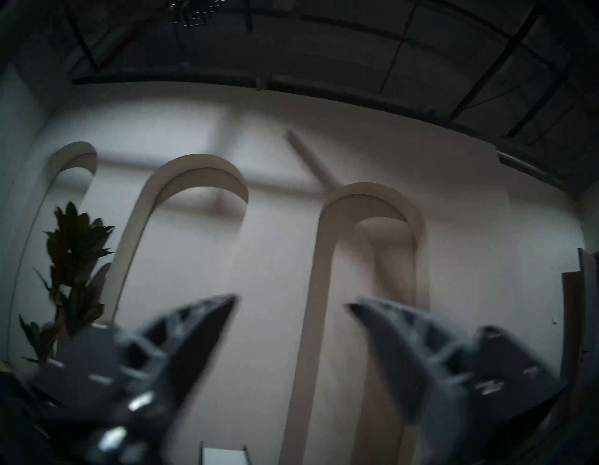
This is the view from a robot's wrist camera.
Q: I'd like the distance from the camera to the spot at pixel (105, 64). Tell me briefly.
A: From the lens, the spot at pixel (105, 64) is about 2574 mm away.
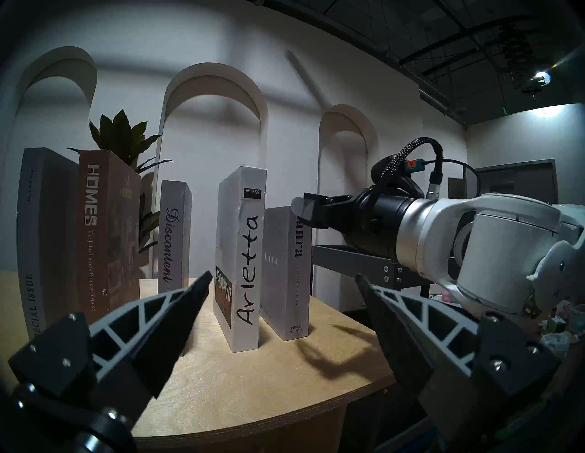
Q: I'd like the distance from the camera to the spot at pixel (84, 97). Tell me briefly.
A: From the lens, the spot at pixel (84, 97) is about 1309 mm away.
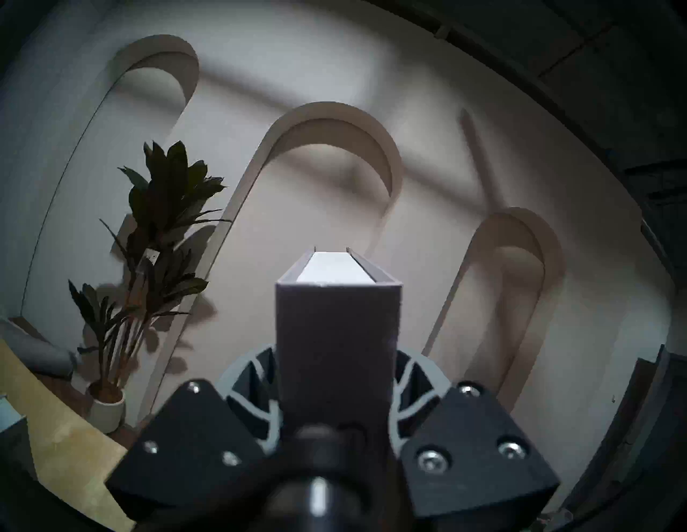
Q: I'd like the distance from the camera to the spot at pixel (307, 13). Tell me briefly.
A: From the lens, the spot at pixel (307, 13) is about 1368 mm away.
